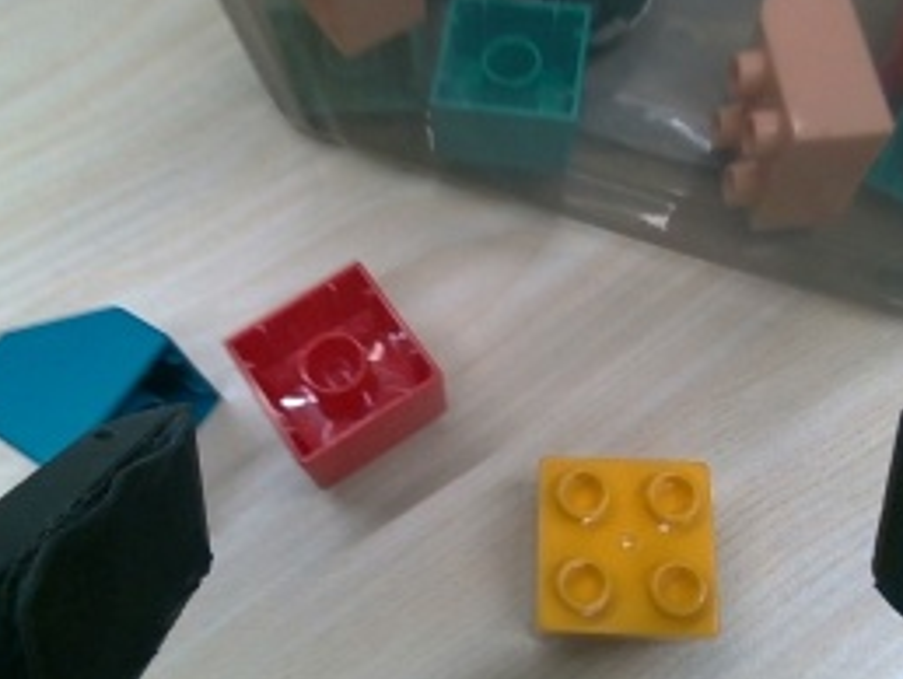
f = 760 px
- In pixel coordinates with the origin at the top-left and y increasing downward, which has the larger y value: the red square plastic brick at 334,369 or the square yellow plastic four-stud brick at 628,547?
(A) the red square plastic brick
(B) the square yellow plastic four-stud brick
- (B)
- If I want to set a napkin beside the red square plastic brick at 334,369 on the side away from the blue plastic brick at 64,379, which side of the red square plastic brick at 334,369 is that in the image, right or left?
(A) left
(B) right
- (B)
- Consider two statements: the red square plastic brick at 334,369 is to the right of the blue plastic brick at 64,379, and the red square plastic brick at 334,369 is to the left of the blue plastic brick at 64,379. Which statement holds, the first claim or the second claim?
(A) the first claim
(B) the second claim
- (A)
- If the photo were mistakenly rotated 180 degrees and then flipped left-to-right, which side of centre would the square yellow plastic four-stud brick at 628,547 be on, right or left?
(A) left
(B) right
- (B)
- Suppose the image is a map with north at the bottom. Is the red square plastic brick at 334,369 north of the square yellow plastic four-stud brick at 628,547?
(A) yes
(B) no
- (B)
